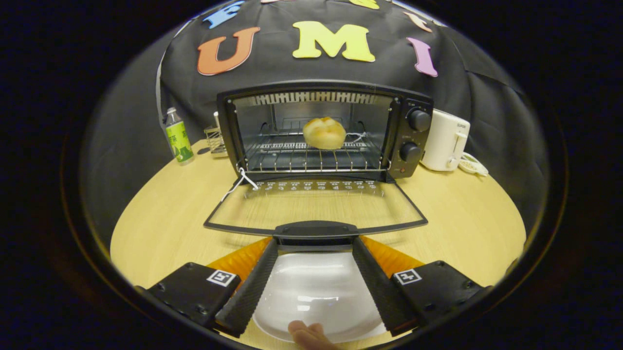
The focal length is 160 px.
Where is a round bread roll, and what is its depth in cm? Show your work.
Position in the image: (323, 132)
Edges: (303, 133), (346, 133)
Apparent span = 346 - 303 = 43 px
Actual span ≈ 6.3 cm
Distance from the camera = focal length × actual span / apparent span = 160 × 6.3 / 43 = 23.4 cm
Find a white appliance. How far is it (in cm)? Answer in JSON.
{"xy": [446, 141], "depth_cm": 25.0}
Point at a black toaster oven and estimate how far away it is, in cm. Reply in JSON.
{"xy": [411, 136], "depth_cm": 20.4}
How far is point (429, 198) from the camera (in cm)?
24.3
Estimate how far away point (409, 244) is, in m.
0.172
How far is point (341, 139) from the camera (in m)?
0.225
